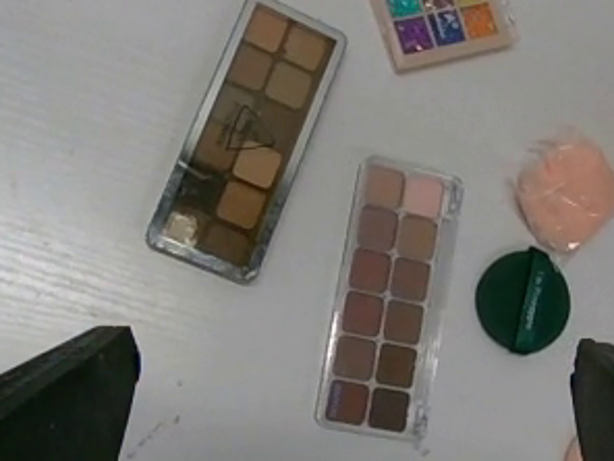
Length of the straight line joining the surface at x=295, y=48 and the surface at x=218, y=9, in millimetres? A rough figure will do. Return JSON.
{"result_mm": 40}
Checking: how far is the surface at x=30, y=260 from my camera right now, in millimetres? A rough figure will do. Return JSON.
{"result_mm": 358}
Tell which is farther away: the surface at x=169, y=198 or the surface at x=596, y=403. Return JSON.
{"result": "surface at x=169, y=198"}
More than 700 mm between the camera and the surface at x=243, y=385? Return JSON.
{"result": false}
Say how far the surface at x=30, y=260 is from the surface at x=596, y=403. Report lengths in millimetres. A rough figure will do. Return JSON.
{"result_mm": 282}
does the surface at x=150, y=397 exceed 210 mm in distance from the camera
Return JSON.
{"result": true}
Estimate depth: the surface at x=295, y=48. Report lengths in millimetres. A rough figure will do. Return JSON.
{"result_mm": 394}
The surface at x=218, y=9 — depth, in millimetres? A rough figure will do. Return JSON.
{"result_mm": 393}
